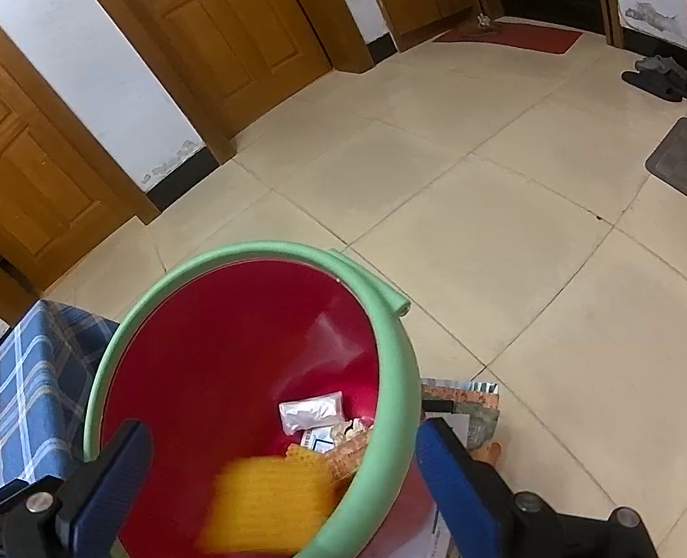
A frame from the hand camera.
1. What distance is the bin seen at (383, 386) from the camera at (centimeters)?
It's about 16.5 centimeters away.
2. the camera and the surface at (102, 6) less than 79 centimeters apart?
No.
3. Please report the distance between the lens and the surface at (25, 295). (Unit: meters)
The camera is 1.563 meters from the surface at (25, 295).
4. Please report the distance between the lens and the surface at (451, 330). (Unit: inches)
It's 30.5 inches away.
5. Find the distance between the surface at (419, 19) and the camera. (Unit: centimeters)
That's 183.9 centimeters.
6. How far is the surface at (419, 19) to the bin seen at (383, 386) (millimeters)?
Estimated: 2312 millimeters.
